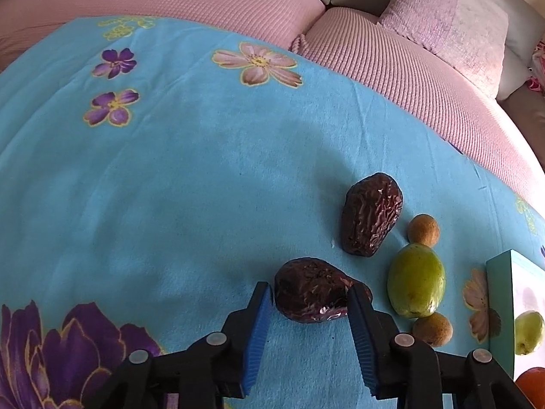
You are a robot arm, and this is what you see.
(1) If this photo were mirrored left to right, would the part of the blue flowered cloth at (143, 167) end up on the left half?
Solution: No
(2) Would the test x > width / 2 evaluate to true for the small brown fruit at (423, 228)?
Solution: Yes
